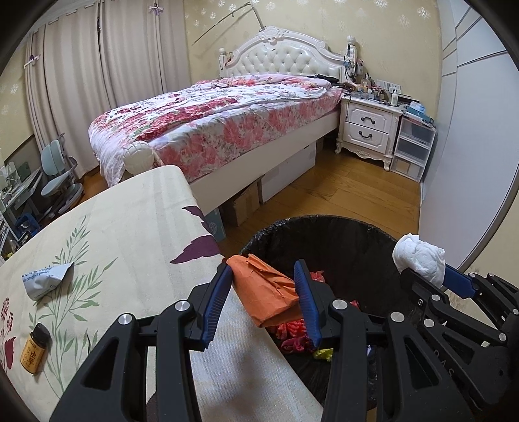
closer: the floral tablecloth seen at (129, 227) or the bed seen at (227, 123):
The floral tablecloth.
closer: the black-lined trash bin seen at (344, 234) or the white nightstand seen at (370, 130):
The black-lined trash bin.
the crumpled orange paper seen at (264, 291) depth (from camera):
105 mm.
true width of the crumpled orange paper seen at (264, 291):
33 mm.
